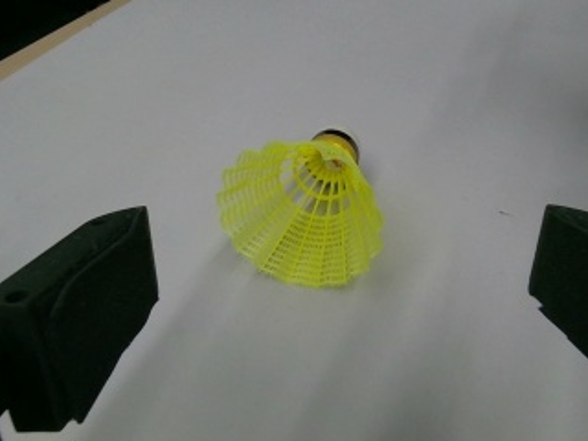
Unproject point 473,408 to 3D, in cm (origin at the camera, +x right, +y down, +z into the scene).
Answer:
(6.0, 6.3, 13.0)

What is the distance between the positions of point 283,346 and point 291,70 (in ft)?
0.67

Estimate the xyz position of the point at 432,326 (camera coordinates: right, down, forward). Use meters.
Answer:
(0.054, 0.041, 0.150)

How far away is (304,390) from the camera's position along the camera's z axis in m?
0.14

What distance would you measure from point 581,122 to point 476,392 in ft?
0.56

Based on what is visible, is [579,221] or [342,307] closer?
[579,221]

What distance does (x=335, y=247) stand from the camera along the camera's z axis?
0.18 meters

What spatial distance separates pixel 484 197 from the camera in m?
0.19

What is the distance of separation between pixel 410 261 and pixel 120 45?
1.015 feet

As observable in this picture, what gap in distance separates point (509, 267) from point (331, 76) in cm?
17.6

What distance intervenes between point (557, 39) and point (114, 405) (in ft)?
1.12

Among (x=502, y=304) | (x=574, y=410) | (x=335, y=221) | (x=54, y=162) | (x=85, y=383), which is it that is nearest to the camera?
(x=85, y=383)

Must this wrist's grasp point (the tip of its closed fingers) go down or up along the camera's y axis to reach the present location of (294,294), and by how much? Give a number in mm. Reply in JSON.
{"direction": "down", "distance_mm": 29}

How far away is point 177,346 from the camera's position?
0.16m

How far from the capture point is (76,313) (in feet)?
0.23

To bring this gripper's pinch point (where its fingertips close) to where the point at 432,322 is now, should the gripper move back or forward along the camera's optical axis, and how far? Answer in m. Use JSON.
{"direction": "forward", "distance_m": 0.041}

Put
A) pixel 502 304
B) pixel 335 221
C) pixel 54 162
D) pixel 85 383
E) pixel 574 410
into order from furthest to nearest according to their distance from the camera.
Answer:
pixel 54 162, pixel 335 221, pixel 502 304, pixel 574 410, pixel 85 383

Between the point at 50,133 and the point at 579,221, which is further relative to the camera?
the point at 50,133

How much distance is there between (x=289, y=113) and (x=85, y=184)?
4.96 inches

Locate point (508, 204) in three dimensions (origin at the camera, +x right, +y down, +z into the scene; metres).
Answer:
(0.102, -0.007, 0.183)

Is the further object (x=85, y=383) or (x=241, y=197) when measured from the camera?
(x=241, y=197)

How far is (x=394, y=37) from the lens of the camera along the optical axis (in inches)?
11.76

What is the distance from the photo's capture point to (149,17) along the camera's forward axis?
14.70 inches

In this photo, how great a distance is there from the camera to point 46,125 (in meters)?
0.28

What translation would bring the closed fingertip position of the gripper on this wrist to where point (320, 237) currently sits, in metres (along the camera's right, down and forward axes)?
(-0.004, 0.006, 0.069)

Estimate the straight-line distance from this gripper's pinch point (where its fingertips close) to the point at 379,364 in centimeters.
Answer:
6.2

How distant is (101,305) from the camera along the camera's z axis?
0.250 ft
